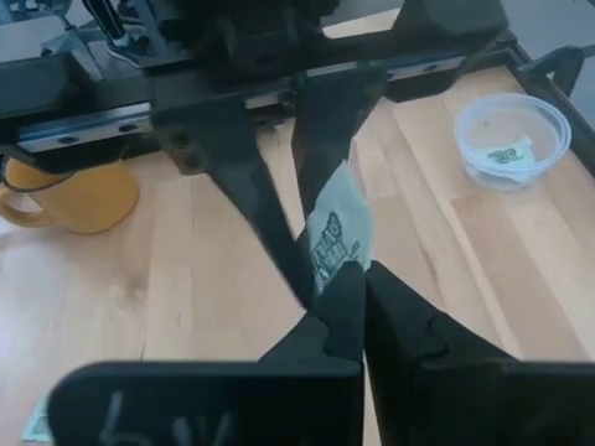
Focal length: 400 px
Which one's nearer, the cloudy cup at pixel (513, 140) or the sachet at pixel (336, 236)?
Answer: The sachet
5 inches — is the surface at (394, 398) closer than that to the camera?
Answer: Yes
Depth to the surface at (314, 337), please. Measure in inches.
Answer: Approx. 2.6 inches
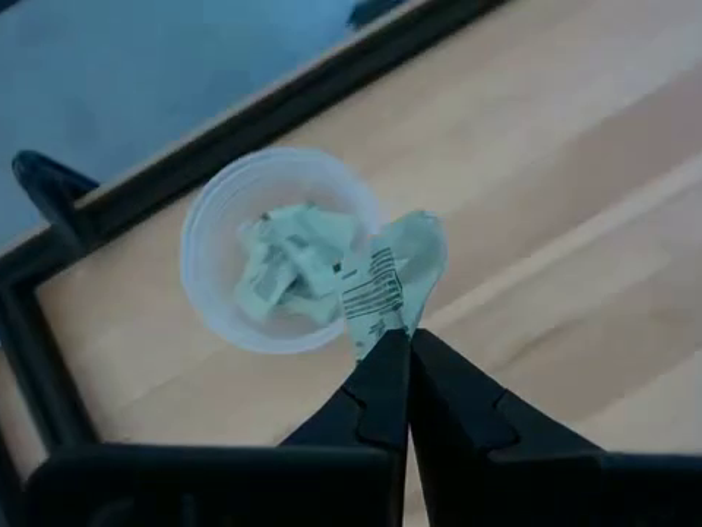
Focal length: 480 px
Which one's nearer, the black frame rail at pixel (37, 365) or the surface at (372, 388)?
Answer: The surface at (372, 388)
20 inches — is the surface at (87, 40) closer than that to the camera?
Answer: No
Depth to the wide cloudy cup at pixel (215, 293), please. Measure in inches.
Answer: Approx. 10.6 inches
